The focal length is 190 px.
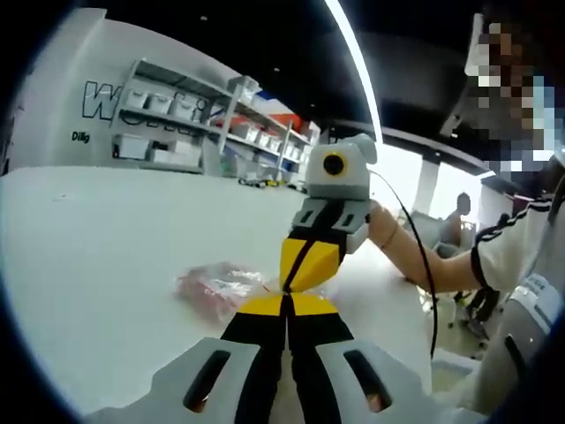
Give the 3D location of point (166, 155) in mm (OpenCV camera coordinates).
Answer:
(-1772, -848, 2266)

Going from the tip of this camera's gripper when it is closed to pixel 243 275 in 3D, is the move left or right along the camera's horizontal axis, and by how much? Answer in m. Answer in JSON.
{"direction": "left", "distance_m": 0.052}

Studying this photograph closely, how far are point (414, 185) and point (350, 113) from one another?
2.653 meters

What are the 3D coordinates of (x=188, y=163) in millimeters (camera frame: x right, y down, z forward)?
(-1552, -770, 2616)

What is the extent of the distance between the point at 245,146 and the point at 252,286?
4046 mm

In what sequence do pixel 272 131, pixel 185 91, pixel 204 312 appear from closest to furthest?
pixel 204 312, pixel 185 91, pixel 272 131

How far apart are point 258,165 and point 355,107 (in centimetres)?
282.0

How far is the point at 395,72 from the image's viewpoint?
2027 mm

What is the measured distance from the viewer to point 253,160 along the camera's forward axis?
4.270 metres

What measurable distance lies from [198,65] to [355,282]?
3854 mm

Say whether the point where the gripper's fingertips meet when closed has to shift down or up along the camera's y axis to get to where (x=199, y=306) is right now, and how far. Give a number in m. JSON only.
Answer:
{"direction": "down", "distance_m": 0.038}

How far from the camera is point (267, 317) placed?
79 mm

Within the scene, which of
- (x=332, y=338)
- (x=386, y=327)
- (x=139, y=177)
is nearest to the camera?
(x=332, y=338)

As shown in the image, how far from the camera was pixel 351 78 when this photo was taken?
2.709 metres

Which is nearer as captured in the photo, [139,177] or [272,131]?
[139,177]

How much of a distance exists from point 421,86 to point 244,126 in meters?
3.383

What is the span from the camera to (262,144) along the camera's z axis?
11.701ft

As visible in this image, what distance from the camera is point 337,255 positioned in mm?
180

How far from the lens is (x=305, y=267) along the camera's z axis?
0.164 m

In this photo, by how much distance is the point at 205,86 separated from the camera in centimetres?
229.0

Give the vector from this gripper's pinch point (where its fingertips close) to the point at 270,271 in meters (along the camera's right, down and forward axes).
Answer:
(-0.020, 0.033, 0.133)

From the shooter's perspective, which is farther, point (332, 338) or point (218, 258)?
point (218, 258)

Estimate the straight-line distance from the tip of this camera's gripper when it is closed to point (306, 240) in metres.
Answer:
0.074

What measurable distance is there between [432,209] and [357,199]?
5.549m

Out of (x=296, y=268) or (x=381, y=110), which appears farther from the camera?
(x=381, y=110)

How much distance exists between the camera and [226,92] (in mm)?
2555

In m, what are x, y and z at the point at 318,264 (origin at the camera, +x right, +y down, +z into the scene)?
(0.029, 0.048, 0.166)
